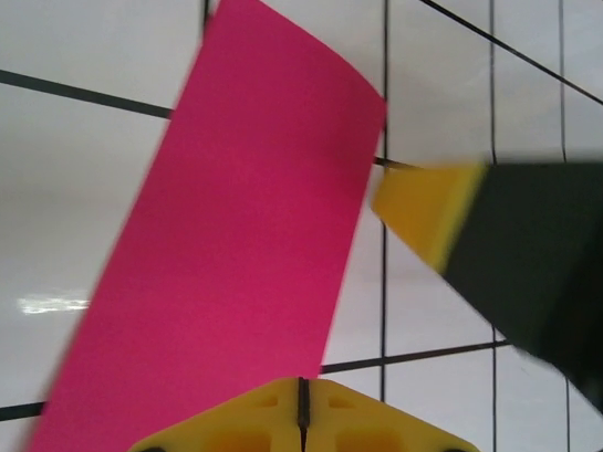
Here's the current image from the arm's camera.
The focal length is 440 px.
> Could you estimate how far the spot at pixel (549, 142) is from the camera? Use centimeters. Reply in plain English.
I'd say 33 cm.
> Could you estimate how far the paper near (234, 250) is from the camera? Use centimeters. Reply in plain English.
I'd say 17 cm.
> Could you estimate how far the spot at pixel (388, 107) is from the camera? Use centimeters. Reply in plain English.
I'd say 23 cm.
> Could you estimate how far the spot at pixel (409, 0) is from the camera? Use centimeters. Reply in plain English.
I'd say 25 cm.
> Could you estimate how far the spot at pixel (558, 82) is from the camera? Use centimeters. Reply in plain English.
I'd say 35 cm.
